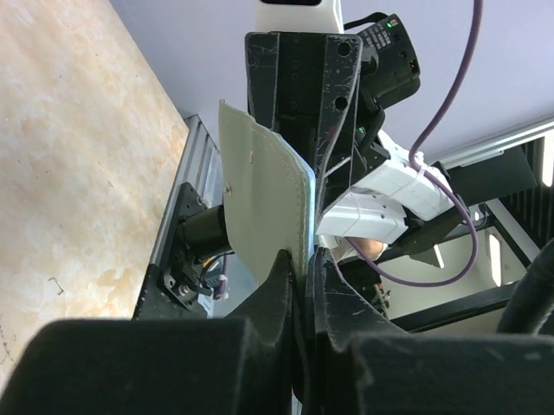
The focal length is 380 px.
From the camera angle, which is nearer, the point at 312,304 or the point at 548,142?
the point at 312,304

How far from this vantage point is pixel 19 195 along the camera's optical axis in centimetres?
29.8

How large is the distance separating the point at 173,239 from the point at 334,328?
0.421 meters

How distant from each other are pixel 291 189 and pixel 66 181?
297mm

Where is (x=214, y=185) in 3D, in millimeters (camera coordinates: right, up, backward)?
(-113, 40, -693)

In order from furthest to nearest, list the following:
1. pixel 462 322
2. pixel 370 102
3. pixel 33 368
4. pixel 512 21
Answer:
pixel 462 322
pixel 512 21
pixel 370 102
pixel 33 368

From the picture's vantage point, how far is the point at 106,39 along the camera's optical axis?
51.1 centimetres

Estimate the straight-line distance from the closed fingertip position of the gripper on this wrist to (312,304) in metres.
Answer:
0.054

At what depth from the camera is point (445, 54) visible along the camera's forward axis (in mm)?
664

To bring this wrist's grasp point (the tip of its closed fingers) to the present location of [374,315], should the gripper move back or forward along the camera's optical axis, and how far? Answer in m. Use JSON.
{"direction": "back", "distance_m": 0.063}

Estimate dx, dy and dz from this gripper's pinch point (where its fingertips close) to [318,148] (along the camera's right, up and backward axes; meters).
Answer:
(0.013, 0.054, -0.070)

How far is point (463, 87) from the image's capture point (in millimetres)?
708

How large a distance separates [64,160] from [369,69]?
0.284 metres

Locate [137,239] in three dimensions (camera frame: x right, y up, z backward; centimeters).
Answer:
(-15.2, -3.6, -42.3)

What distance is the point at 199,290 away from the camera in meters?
0.471

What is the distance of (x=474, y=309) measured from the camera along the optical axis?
411.4cm

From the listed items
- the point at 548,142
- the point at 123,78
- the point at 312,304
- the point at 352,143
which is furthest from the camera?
the point at 548,142

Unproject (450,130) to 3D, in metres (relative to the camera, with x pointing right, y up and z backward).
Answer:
(0.372, 0.166, -0.771)

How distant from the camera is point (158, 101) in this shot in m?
0.604

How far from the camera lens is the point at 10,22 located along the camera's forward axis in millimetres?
355

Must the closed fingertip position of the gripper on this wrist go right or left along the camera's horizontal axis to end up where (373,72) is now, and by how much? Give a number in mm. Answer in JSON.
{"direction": "right", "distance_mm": 67}

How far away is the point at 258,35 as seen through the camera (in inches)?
8.91

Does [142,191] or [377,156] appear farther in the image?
[142,191]

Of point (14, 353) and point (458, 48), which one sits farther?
point (458, 48)

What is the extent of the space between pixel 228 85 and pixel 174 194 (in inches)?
10.41

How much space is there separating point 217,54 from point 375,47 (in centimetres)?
43.1

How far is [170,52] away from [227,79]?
103 millimetres
